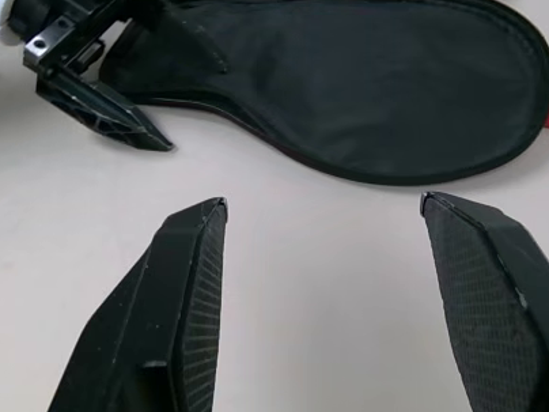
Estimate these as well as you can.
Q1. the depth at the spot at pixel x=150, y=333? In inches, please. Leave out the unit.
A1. 2.5

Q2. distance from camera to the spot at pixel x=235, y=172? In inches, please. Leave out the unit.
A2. 10.8

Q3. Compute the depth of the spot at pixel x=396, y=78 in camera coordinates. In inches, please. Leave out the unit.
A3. 12.2

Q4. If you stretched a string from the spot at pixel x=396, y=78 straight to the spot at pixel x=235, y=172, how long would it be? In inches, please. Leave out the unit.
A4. 4.5

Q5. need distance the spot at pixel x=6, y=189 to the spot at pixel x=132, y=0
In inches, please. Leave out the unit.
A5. 5.3

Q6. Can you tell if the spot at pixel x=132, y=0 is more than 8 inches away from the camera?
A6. yes

